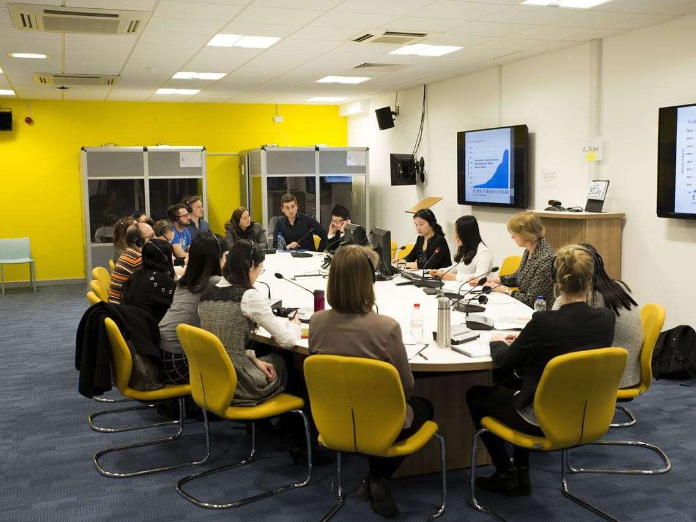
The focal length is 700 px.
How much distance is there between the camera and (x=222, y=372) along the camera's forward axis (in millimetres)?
3211

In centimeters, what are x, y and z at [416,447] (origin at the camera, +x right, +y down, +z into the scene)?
(29, 78, 291)

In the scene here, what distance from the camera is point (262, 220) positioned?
32.6ft

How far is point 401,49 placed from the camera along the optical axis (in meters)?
6.62

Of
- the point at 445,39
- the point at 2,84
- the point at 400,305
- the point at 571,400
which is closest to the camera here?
the point at 571,400

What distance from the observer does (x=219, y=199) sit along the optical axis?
1140 cm

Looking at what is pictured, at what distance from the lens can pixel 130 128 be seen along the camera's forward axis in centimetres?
1083

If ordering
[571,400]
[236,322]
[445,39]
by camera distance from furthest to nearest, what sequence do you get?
[445,39]
[236,322]
[571,400]

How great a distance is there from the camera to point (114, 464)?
12.7ft

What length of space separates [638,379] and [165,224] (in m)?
4.27

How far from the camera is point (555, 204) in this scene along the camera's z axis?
20.9 feet

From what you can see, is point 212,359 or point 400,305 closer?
point 212,359

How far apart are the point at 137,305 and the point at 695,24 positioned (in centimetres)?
443

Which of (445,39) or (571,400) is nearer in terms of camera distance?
(571,400)

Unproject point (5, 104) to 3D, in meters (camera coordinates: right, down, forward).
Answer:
(-5.01, -2.30, 10.33)

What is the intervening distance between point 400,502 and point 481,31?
401 cm

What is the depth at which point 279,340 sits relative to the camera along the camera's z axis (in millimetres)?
3402

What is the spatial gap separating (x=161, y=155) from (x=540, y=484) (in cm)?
770

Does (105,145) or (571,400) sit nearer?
(571,400)

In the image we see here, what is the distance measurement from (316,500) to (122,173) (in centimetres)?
732

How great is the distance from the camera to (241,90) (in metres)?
9.62

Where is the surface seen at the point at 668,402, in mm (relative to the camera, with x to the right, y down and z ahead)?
(2179, 959, 4707)

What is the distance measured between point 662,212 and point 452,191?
3.60m
